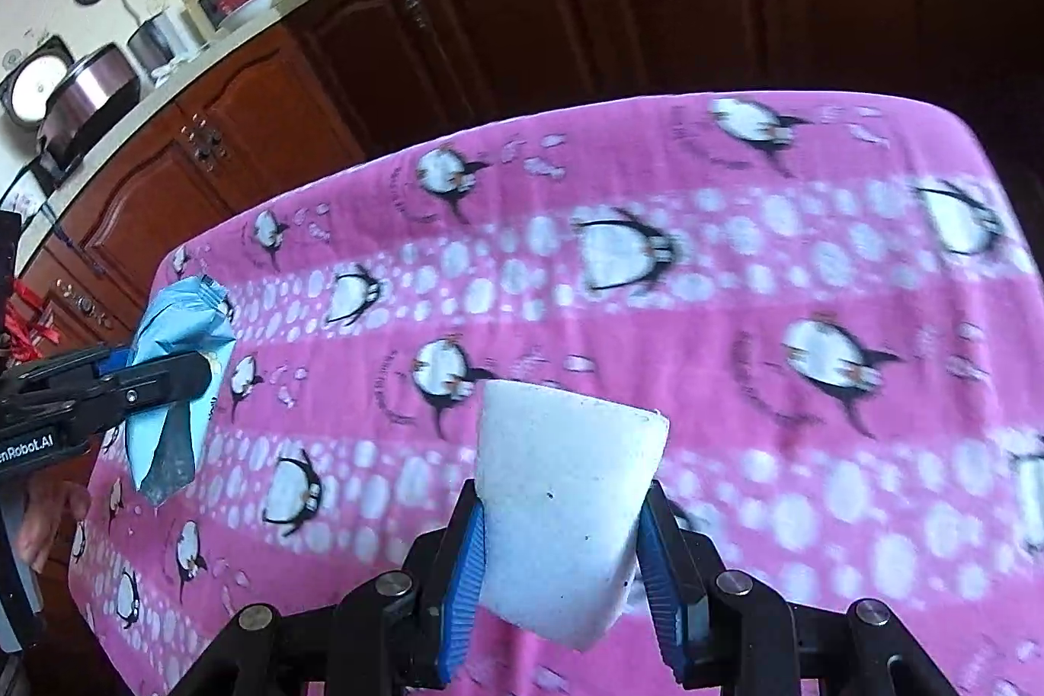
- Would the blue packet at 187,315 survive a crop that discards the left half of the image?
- No.
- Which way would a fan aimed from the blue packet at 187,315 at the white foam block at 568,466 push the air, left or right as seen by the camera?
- Right.
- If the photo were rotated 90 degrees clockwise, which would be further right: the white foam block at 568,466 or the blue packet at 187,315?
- The blue packet.
